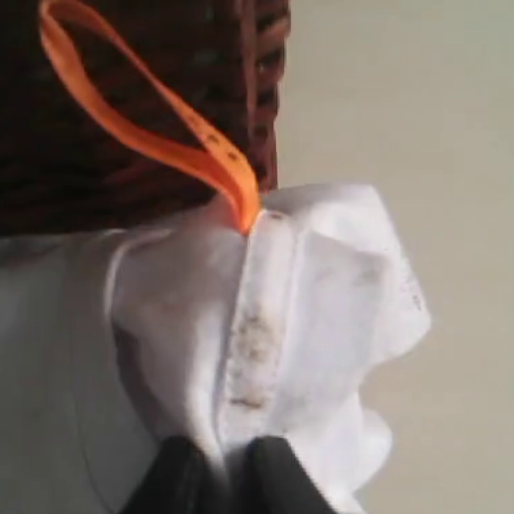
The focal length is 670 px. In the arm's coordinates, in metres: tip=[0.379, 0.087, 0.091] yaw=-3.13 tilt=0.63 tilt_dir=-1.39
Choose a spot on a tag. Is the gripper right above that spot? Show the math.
Tag: at (151, 110)
Spot straight below the gripper: (253, 478)
Error right in the image: about -0.023 m
Error up in the image: about 0.093 m
Image right, in the arm's axes = (cos(yaw), sin(yaw)) = (cos(-3.13), sin(-3.13)) = (-1.000, -0.012)
Image up, in the arm's axes = (-sin(yaw), cos(yaw)) = (0.012, -1.000)
Move = error right * image right + error up * image up = -0.023 * (-1.000, -0.012) + 0.093 * (0.012, -1.000) = (0.024, -0.093) m
Target = tip + move = (0.379, 0.087) + (0.024, -0.093) = (0.403, -0.006) m
Length of the move = sqrt(0.024^2 + (-0.093)^2) = 0.096 m
Lined up (within 0.02 m)? 0.096 >= 0.02, so no
